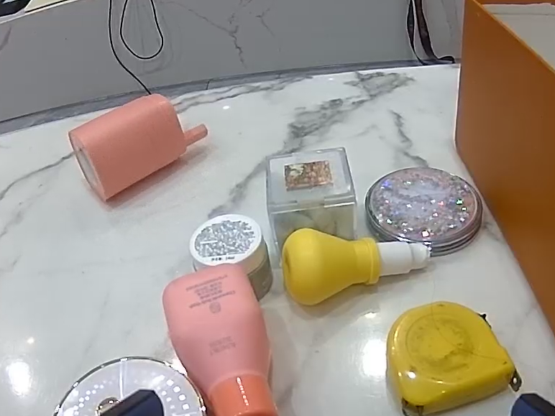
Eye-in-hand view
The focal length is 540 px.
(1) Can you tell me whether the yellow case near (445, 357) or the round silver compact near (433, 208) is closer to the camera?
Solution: Looking at the yellow case near (445, 357) and the round silver compact near (433, 208), what sits nearer the lens is the yellow case.
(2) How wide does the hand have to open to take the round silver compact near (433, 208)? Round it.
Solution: The round silver compact near (433, 208) is roughly 7 cm across.
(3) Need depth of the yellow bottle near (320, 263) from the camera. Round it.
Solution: Relative to the camera, the yellow bottle near (320, 263) sits at a depth of 27 cm.
